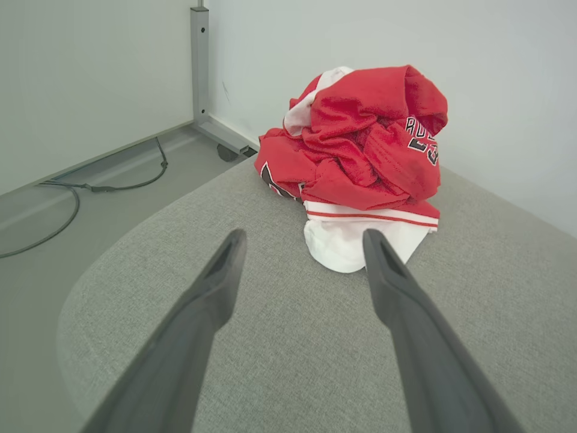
### what depth is pixel <550, 92> at
Options: 443mm | 666mm
443mm

### the depth at pixel <428, 115>?
Options: 326mm | 632mm | 168mm
326mm

### I'd like to know the distance between pixel <14, 179> and pixel <74, 311>.
Options: 278mm | 488mm | 858mm
488mm

### In this image, which is closer: pixel <499, 278> or pixel <14, 179>?
Options: pixel <14, 179> | pixel <499, 278>
pixel <499, 278>

### I want to know how far pixel <278, 241> is from the camera.
Options: 527mm | 285mm
285mm

### If I drew a straight line from pixel <428, 115> to pixel <110, 289>, how long would it be?
Options: 181mm | 355mm
355mm

### 410mm — is pixel <74, 311> closer than that to the camera?
Options: No | Yes
Yes

